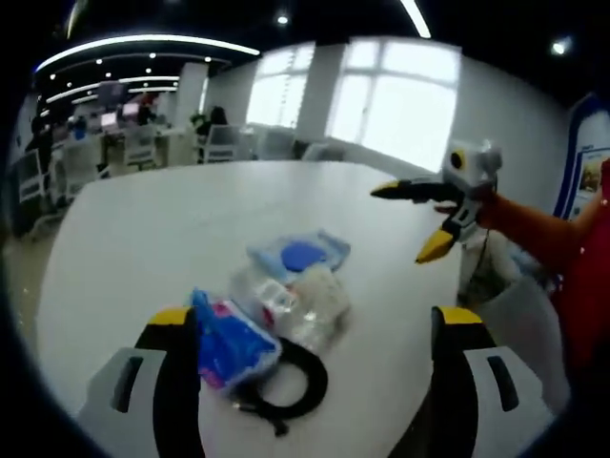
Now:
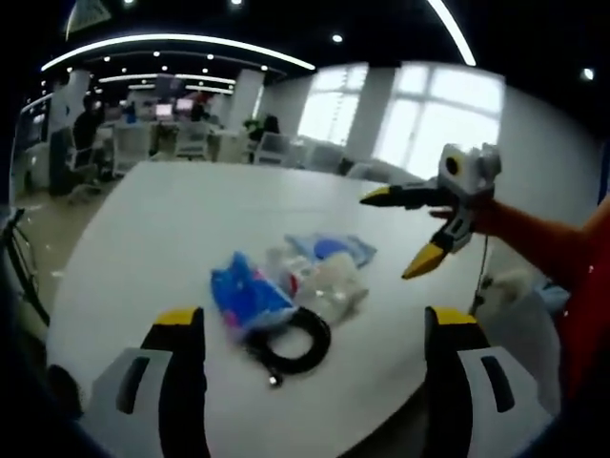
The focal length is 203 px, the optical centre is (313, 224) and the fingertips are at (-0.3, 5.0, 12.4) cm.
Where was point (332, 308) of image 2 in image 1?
[318, 333]
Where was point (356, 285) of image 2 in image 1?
[339, 304]
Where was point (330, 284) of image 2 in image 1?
[310, 307]
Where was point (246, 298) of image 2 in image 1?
[221, 351]
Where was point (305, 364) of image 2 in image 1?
[306, 405]
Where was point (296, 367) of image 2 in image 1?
[298, 410]
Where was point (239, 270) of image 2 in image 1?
[203, 314]
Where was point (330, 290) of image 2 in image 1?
[311, 313]
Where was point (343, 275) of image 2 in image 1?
[322, 292]
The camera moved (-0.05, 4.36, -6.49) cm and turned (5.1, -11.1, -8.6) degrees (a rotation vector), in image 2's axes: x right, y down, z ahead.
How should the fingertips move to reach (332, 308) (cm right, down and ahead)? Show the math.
Same point in image 1: (318, 333)
Lens distortion: too large to triangulate
Estimated depth ≈ 29.9 cm
Right of the camera ≈ 3.0 cm
Down from the camera ≈ 13.2 cm
Offset = (right, down, depth) - fingertips = (3.0, 13.2, 29.9) - (-0.3, 5.0, 12.4) = (3.3, 8.2, 17.5) cm
Between the fingers? no
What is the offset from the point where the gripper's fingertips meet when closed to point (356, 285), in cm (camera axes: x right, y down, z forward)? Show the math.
Same point in image 1: (339, 304)
Lens distortion: small
With the camera's turn undone = (339, 304) rotated by (-5.1, 11.1, 8.6) degrees = (367, 336)
Disparity in y = 336 - 285 = 51 px
Pixels from centre = 336 - 224 = 112 px
Depth = (focal length · move down - pixels from centre · move ahead) / disparity = (203 · 4.36 - 112 · (-6.49)) / 51 = (885.08 - (-726.88)) / 51 = 1611.96 / 51 = 31.6 cm
Right of the camera ≈ 7.2 cm
Down from the camera ≈ 10.0 cm
Offset = (right, down, depth) - fingertips = (7.2, 10.0, 31.6) - (-0.3, 5.0, 12.4) = (7.5, 5.0, 19.2) cm
Between the fingers? no
